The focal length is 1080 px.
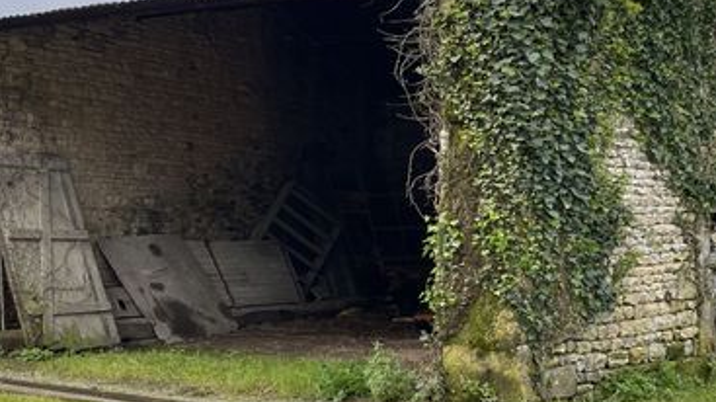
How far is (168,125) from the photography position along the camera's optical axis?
14182mm

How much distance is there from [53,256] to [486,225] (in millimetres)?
6027

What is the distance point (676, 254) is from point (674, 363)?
93cm

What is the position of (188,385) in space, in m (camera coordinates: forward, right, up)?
(9.56, -1.51, -1.64)

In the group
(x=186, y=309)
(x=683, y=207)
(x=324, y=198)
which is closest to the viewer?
(x=683, y=207)

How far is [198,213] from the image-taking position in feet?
47.8

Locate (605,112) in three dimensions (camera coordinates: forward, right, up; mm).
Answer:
(8512, 1926, 691)

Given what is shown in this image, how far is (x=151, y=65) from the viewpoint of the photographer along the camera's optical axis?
45.7ft

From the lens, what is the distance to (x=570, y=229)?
8079 mm

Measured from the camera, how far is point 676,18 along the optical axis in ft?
31.1

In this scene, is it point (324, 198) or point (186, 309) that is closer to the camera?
point (186, 309)

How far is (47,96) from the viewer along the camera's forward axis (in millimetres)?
12535

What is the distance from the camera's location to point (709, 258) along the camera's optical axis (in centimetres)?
979

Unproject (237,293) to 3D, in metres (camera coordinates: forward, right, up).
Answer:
(14.21, -1.59, -1.22)

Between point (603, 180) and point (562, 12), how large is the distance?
1332mm

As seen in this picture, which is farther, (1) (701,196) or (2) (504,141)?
(1) (701,196)

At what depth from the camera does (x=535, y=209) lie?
776cm

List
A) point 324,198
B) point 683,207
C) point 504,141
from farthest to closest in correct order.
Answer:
point 324,198
point 683,207
point 504,141

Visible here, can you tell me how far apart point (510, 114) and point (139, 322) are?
6531 millimetres

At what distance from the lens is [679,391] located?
8918 millimetres

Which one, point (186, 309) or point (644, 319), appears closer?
point (644, 319)

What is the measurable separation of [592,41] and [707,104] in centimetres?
226

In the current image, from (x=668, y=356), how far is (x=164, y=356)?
5.04 m
